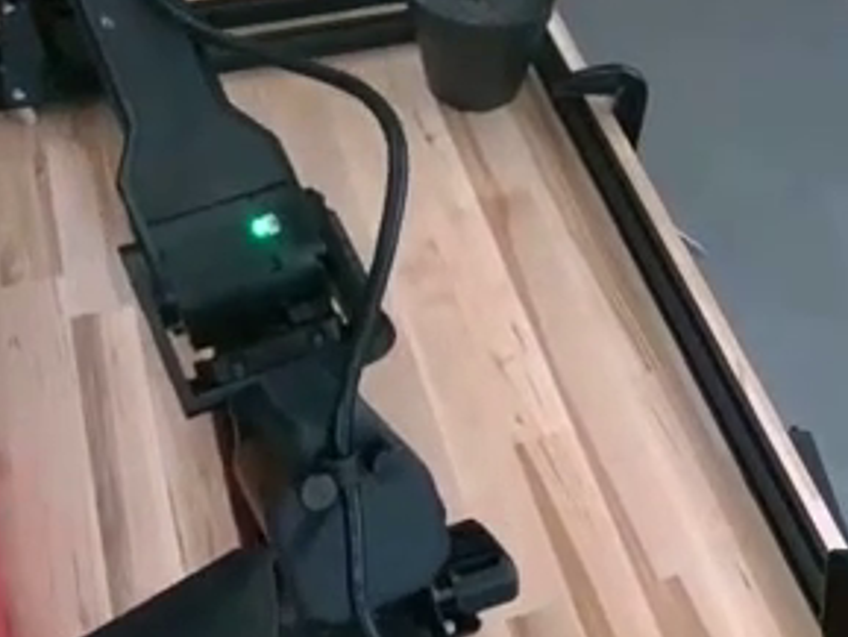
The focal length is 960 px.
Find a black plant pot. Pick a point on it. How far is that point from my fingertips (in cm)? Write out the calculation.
Where the fingertips would meet: pixel (568, 582), depth ≈ 10.9 cm
Black plant pot: pixel (479, 33), depth ≈ 71.2 cm
Ahead = object depth - fingertip depth = 71.2 - 10.9 = 60.3 cm
Right of the fingertips ≈ -0.8 cm
Down from the fingertips ≈ -30.7 cm
Total distance = sqrt(ahead^2 + right^2 + down^2) = sqrt(60.3^2 + (-0.8)^2 + (-30.7)^2) = 67.7 cm
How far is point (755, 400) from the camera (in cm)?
65.2
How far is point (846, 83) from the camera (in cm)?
214.5
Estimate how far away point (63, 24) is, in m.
0.726
